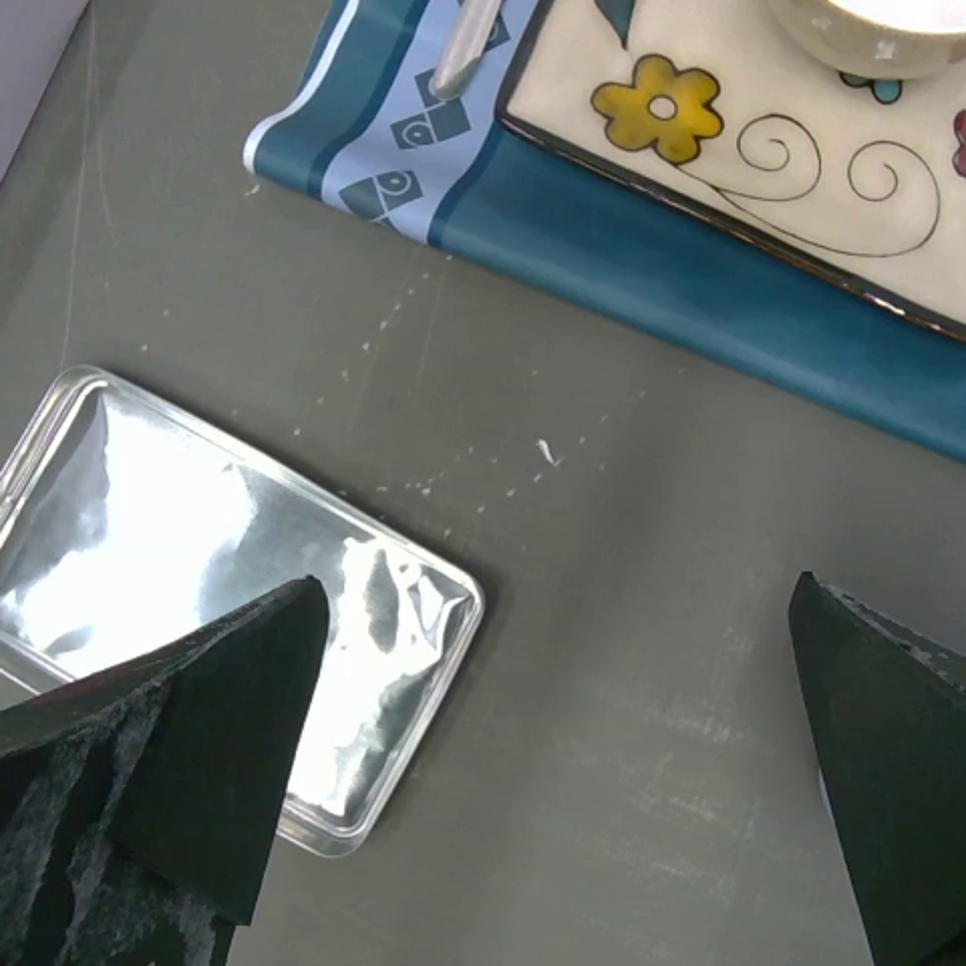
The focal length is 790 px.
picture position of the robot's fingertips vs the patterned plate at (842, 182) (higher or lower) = lower
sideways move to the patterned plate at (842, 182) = right 10.4 cm
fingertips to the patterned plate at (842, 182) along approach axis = 19.8 cm
